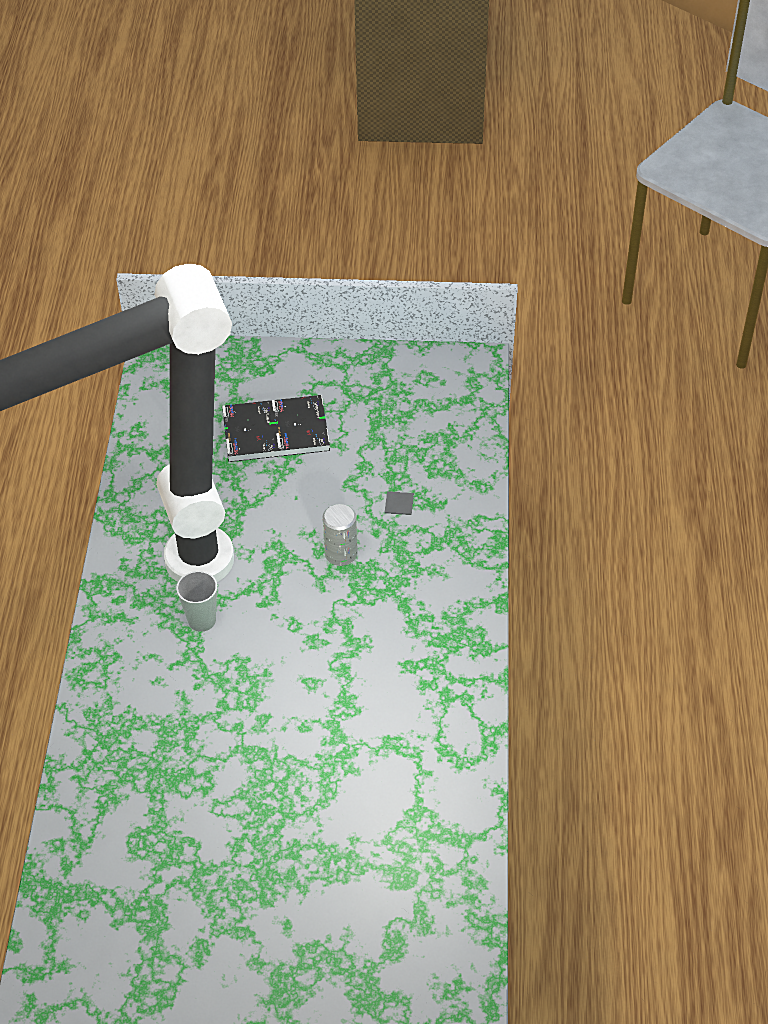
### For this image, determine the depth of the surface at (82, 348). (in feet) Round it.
About 10 ft.

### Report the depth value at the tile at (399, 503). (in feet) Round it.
About 12 ft.

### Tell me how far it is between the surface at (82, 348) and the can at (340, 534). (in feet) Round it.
About 2 ft.

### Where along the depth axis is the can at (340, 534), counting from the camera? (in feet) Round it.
About 11 ft.

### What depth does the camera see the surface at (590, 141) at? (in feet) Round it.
About 17 ft.

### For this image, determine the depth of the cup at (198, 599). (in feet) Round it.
About 11 ft.

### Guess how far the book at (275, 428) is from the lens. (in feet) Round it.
About 12 ft.

